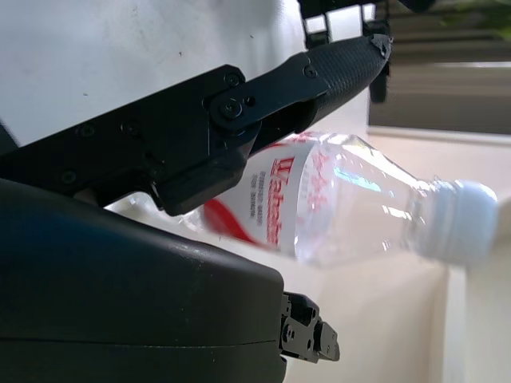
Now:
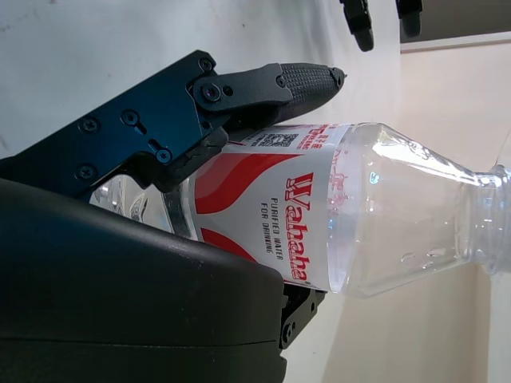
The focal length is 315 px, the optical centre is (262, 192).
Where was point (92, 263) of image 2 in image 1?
on the gripper
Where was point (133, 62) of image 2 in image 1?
out of view
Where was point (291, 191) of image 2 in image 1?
moved
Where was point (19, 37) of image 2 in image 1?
out of view
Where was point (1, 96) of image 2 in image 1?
out of view
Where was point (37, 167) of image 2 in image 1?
on the gripper
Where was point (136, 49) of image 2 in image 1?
out of view
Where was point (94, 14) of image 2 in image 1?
out of view
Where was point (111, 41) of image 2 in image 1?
out of view
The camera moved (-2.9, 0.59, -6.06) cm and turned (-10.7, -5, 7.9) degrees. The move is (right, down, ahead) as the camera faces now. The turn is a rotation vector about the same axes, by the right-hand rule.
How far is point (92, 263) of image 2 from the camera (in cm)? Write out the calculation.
In image 1: it moves with the camera, so can't triangulate
Depth: about 5.3 cm
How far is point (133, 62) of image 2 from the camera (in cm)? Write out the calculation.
In image 1: out of view, so can't triangulate
Depth: about 16.5 cm
